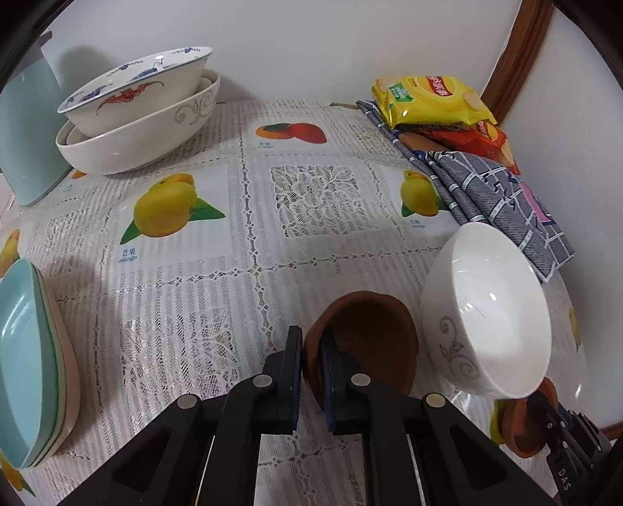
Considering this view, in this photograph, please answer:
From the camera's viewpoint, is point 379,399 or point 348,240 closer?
point 379,399

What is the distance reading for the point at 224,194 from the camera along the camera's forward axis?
188 millimetres

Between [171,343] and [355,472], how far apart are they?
0.135m

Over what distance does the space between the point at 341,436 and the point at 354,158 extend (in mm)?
250

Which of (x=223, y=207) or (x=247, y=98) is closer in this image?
(x=223, y=207)

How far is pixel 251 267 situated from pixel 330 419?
0.377 ft

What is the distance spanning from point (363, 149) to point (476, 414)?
29.7 cm

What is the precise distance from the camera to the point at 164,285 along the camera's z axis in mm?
140

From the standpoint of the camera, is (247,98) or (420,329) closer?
(420,329)

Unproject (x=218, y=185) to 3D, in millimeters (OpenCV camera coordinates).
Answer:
(-79, -58, 192)

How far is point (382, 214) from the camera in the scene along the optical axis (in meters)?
0.212

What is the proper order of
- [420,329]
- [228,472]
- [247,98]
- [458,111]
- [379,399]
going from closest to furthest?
[228,472]
[379,399]
[420,329]
[458,111]
[247,98]

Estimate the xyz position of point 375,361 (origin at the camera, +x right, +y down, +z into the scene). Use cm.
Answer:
(3.6, 5.9, 12.1)

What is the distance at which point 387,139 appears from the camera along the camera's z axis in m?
0.306

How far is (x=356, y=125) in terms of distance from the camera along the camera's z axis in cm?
31.2

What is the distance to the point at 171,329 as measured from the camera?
0.126 metres

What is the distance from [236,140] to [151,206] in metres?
0.121

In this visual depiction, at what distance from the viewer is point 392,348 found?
119mm

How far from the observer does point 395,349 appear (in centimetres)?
11.8

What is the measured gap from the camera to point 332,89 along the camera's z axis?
34.2cm

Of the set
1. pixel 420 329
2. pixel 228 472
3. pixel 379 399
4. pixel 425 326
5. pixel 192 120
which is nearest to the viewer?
pixel 228 472

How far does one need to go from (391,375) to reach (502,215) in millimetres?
192

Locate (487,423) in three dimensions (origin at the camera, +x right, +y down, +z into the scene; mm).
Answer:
(143, 133, 120)
